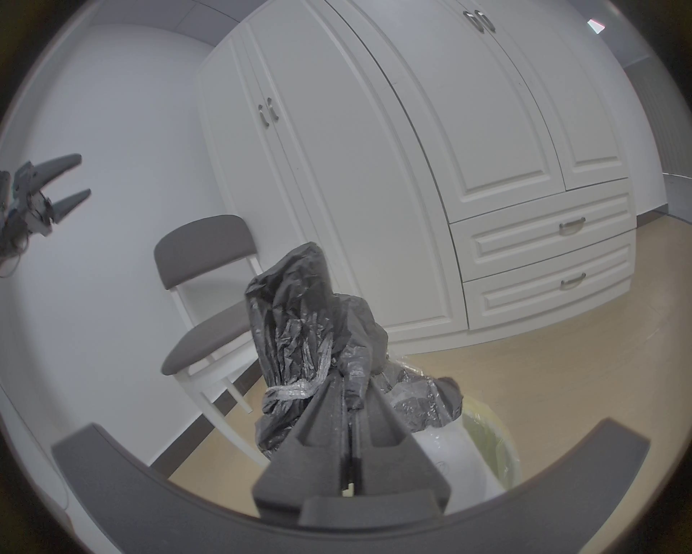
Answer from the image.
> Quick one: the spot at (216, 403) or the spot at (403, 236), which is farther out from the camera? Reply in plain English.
Farther: the spot at (216, 403)
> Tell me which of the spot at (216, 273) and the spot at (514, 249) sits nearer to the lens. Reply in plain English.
Going with the spot at (514, 249).
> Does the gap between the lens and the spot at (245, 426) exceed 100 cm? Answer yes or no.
no
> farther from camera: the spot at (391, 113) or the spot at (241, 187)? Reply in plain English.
Probably the spot at (241, 187).
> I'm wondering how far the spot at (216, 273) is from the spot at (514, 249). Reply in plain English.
That's roughly 121.9 cm.
